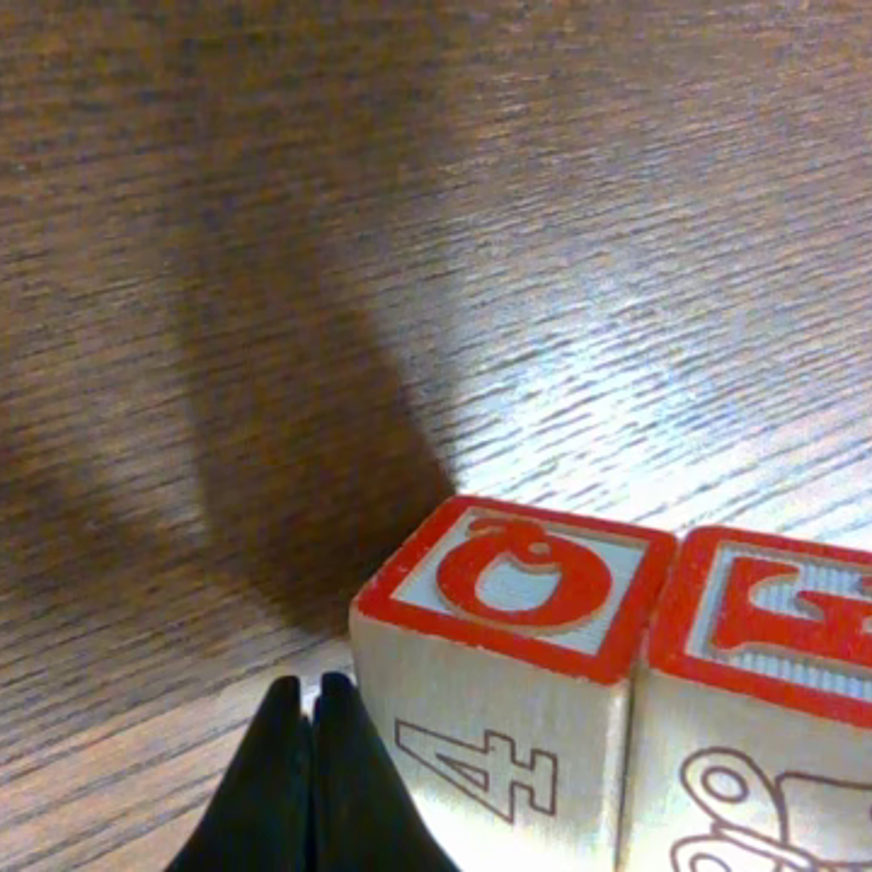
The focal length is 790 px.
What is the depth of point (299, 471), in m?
0.10
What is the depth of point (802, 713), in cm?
6.5
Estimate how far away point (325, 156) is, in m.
0.09
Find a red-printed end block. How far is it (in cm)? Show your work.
Location: (526, 582)
Edge pixels: (407, 543), (649, 613)
Apparent size = √((649 - 407)² + (613 - 543)²) = 252 px
True size ≈ 2.8 cm
Distance from the camera = focal length × true size / apparent size = 790 × 2.8 / 252 = 8.8 cm
